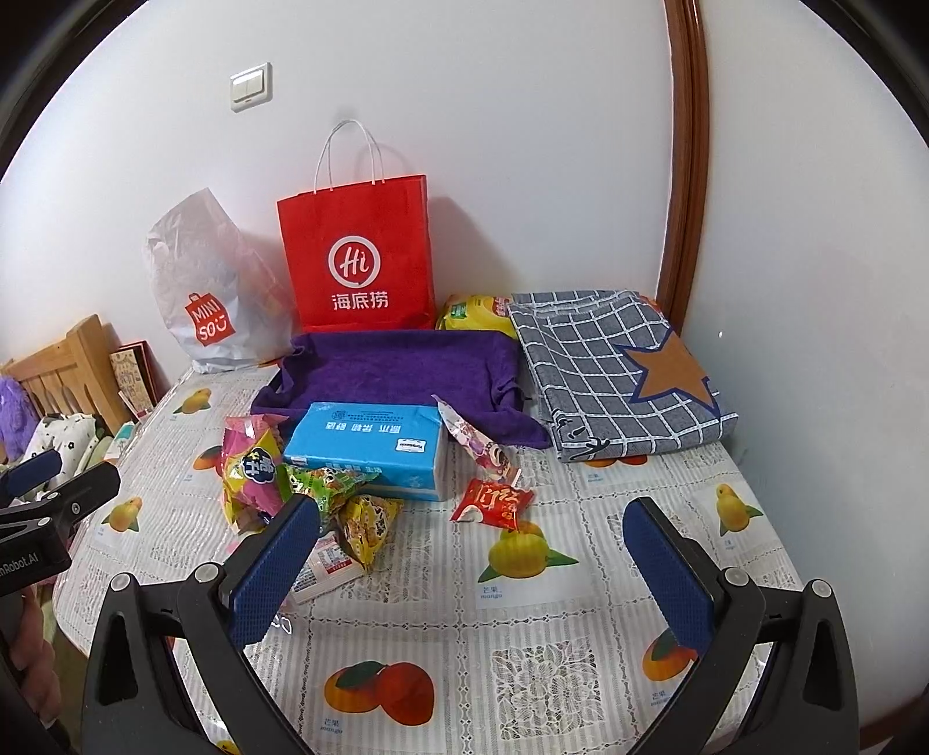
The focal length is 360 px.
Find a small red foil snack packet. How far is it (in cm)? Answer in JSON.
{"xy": [494, 504], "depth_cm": 31.0}
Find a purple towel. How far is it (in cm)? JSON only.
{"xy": [472, 368], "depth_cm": 52.0}
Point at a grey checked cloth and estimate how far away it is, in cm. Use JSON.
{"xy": [572, 334], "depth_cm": 54.3}
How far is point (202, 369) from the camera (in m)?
0.53
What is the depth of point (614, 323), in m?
0.54
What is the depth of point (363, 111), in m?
0.44
